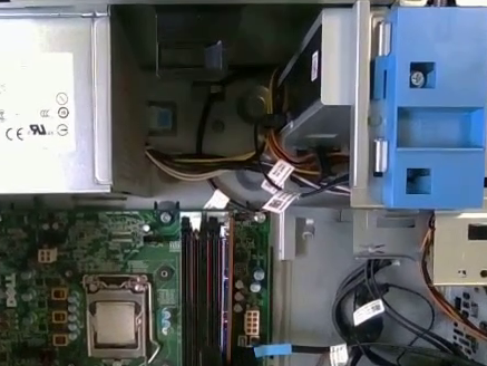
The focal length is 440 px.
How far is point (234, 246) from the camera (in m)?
0.340
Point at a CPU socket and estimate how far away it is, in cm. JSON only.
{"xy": [119, 323], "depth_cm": 34.2}
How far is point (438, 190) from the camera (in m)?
0.183
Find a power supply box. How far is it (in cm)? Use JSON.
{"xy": [10, 102], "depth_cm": 19.4}
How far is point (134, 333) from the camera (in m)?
0.343
